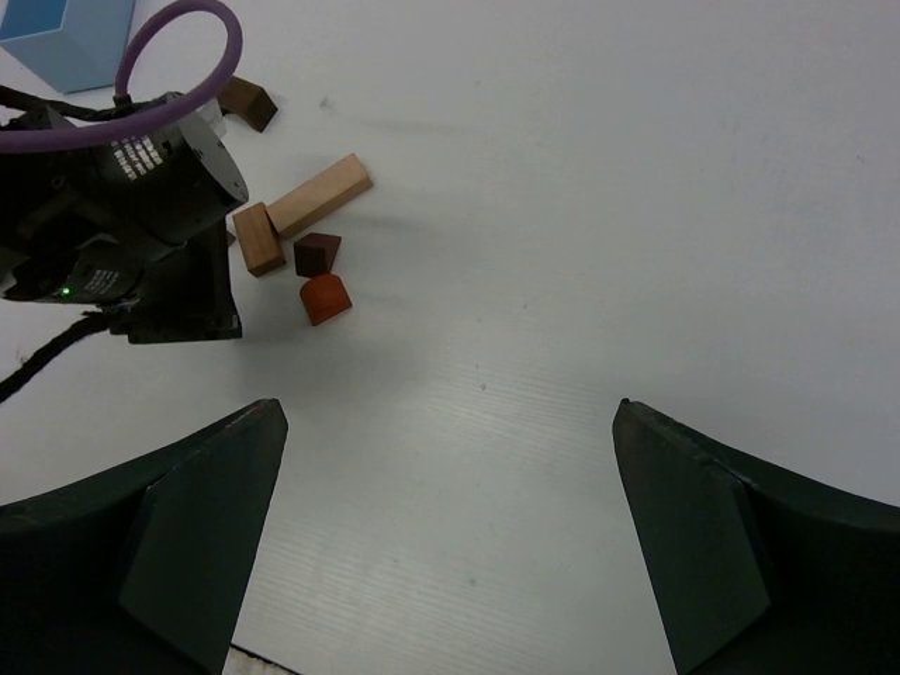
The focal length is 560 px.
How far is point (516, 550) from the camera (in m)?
0.363
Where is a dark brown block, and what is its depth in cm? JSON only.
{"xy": [314, 249], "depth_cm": 43.8}
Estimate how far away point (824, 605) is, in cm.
6.5
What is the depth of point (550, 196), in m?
0.434
